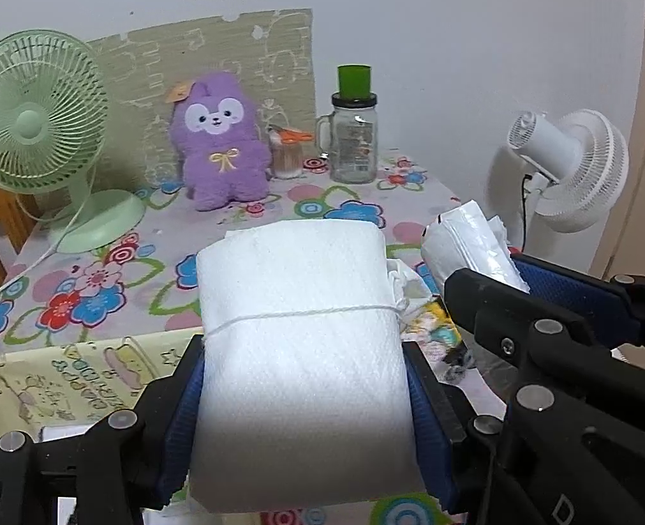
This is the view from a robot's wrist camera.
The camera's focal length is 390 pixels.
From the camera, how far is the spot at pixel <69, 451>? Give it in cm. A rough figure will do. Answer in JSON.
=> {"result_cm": 7}
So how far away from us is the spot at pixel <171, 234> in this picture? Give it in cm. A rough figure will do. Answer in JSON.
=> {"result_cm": 53}
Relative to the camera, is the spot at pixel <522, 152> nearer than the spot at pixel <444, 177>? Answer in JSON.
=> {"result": true}
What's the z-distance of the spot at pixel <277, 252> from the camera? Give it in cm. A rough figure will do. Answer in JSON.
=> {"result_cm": 12}
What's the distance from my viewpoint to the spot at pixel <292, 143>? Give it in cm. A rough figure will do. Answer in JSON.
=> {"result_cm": 60}
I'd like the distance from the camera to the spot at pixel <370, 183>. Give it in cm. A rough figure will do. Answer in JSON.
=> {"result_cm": 63}
